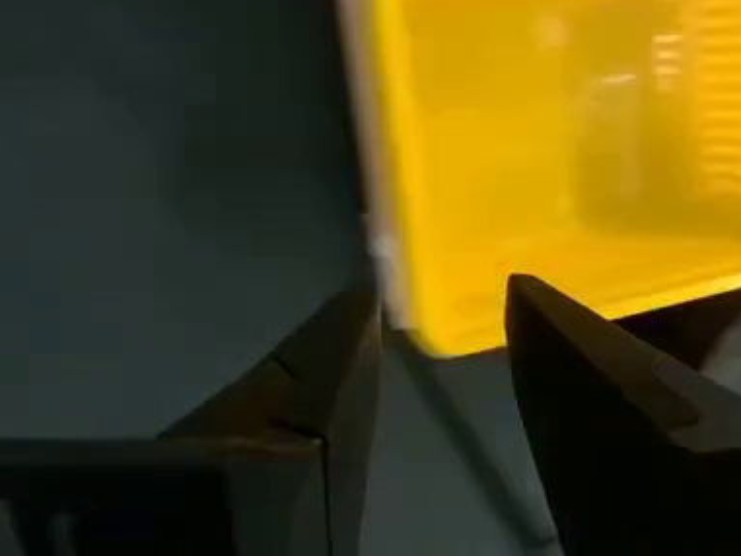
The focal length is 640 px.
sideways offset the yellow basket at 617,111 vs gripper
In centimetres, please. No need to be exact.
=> For the fingers to line up with the yellow basket at 617,111, the hand should shift 9 cm to the right.
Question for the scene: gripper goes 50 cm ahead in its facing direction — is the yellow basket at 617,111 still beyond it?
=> No
